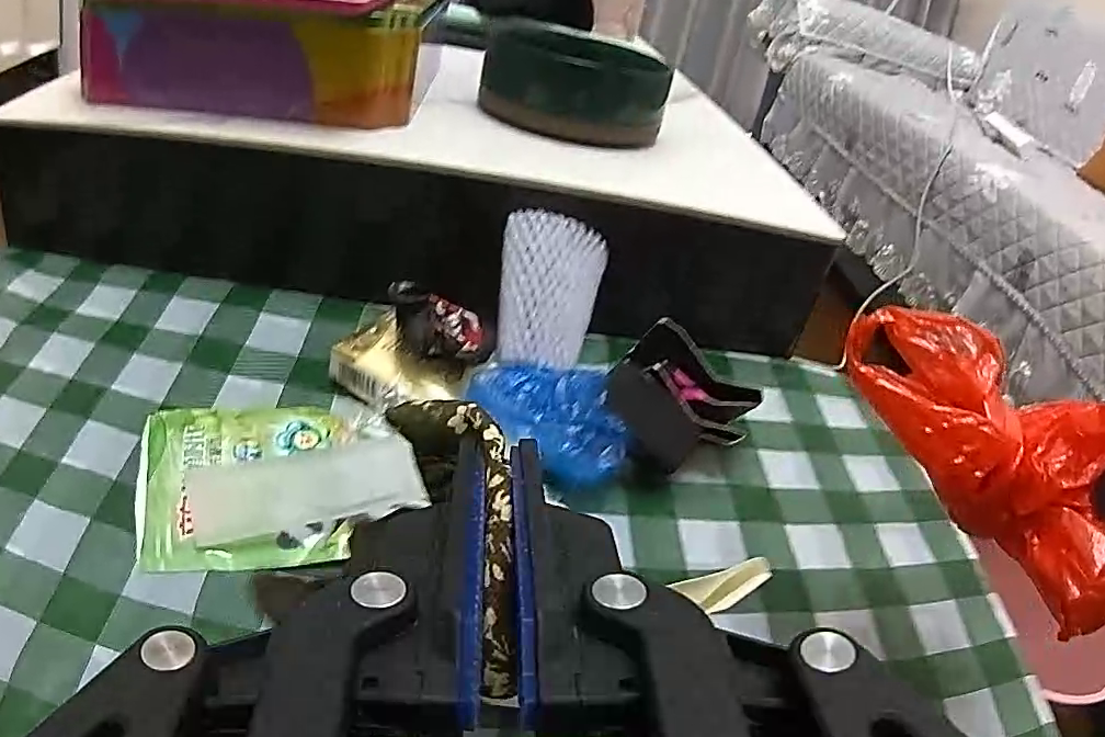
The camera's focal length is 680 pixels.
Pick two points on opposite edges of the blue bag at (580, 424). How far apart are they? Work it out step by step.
Actual size ≈ 7.3 cm
Edge pixels: (515, 362), (624, 466)
Size in pixels = √((624 − 515)² + (466 − 362)²) = 151 px
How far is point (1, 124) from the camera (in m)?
0.357
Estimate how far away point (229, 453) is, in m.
0.288
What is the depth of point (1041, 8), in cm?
133.3
